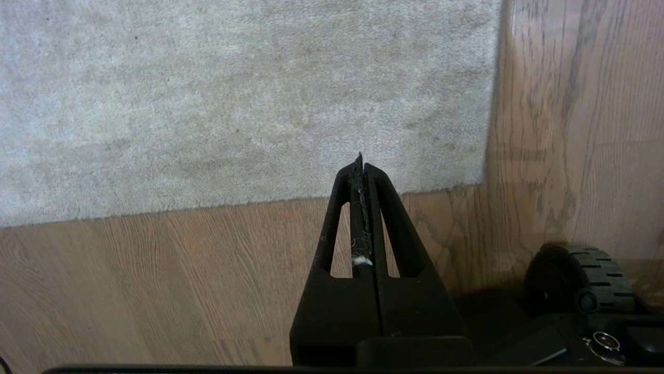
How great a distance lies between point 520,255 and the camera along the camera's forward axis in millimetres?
534

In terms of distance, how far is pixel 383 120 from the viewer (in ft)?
1.435

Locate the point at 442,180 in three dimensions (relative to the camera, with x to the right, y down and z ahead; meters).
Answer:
(0.154, -0.021, 0.467)

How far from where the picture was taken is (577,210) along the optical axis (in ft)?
1.628

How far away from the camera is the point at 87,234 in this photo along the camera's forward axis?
1.822 feet

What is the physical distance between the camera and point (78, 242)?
1.857 feet

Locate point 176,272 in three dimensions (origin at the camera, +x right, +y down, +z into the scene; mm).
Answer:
(-267, 131, 572)

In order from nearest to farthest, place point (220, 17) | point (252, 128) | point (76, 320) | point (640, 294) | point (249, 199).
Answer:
point (220, 17) < point (252, 128) < point (249, 199) < point (640, 294) < point (76, 320)

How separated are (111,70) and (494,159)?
52.4 centimetres

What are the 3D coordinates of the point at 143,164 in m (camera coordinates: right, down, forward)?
(-0.271, -0.045, 0.478)

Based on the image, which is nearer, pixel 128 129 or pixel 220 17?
pixel 220 17

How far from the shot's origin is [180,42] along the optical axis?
1.333 feet

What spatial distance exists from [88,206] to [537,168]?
675 millimetres

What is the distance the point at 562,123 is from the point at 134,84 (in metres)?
0.566

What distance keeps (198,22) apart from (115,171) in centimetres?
24.9

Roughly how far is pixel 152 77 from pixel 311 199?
0.266 m

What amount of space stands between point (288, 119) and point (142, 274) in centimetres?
38.7

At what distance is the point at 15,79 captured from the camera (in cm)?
43.6

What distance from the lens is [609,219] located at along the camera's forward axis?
50.1 centimetres

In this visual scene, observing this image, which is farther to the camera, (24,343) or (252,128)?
(24,343)

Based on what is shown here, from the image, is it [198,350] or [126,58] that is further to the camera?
[198,350]

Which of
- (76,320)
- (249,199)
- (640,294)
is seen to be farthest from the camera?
(76,320)

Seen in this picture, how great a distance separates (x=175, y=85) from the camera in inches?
16.86
